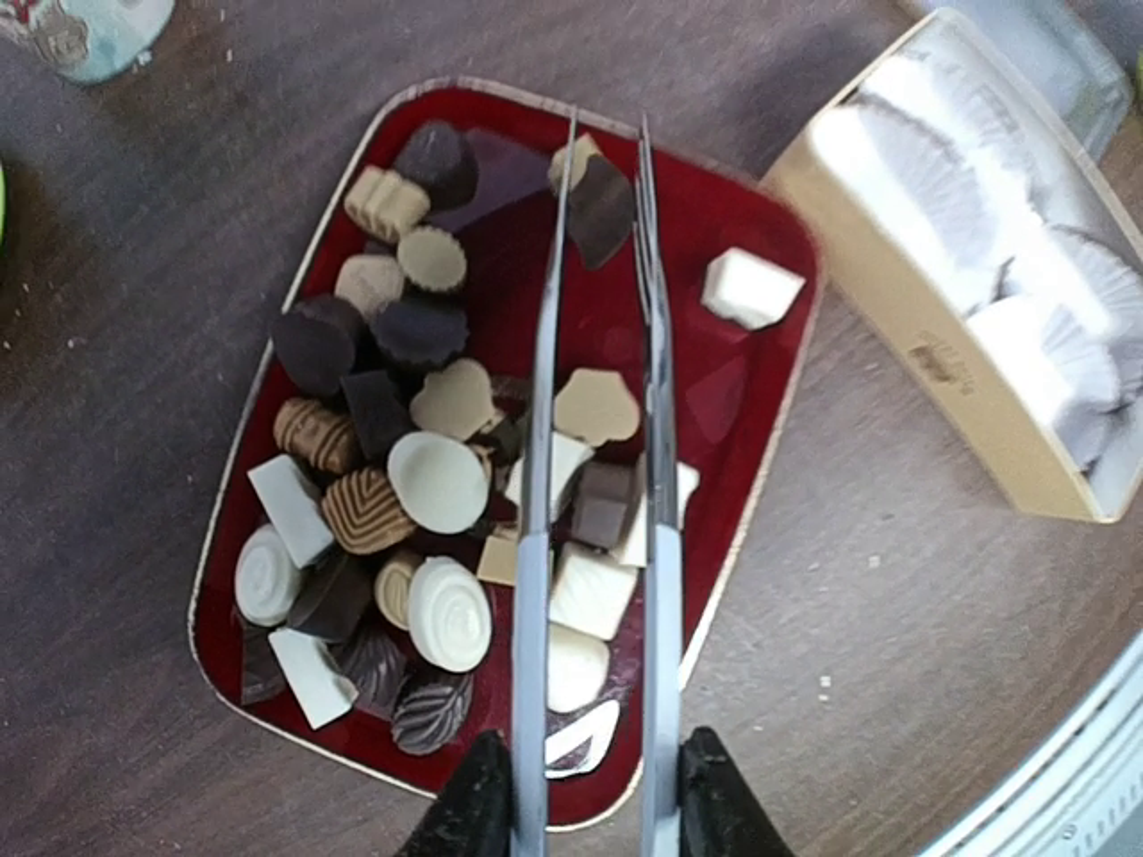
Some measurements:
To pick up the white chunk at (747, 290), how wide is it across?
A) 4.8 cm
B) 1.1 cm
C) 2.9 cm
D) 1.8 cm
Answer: C
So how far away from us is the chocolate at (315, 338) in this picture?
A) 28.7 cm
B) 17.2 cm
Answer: B
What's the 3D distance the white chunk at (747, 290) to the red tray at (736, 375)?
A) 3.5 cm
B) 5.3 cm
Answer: A
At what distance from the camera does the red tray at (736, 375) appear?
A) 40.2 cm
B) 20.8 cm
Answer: B
